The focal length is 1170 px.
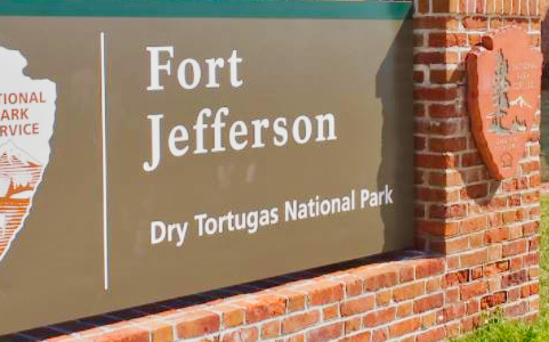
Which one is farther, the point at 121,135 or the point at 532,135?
the point at 532,135

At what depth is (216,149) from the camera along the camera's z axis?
12.3 ft

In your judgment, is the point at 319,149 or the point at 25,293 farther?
the point at 319,149

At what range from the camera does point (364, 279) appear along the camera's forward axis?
165 inches

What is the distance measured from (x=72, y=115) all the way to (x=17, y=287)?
0.51 metres

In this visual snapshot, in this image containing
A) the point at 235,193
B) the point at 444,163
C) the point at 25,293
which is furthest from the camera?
the point at 444,163

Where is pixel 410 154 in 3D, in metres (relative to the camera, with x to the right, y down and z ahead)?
(0.53, -0.06, 4.57)

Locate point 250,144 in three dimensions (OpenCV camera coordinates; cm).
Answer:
(-8, -9, 385)

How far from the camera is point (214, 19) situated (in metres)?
3.70

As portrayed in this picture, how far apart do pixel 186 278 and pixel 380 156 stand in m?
1.08

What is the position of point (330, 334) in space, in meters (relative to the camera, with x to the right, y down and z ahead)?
(0.19, 0.57, 4.09)

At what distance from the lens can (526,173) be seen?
5.02 m

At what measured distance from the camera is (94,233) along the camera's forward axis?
3367mm

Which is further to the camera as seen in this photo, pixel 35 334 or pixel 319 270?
pixel 319 270

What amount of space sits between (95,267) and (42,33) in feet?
2.28

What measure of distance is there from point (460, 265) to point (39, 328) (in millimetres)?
1911

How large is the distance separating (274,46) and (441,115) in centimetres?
88

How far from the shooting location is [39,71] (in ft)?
10.4

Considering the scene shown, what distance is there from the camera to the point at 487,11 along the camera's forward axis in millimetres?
4696

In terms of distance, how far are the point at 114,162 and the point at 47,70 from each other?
0.37 metres

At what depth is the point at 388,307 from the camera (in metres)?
4.32

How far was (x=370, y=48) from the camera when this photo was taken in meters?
4.35

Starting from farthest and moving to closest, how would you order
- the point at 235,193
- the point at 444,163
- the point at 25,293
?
the point at 444,163 → the point at 235,193 → the point at 25,293
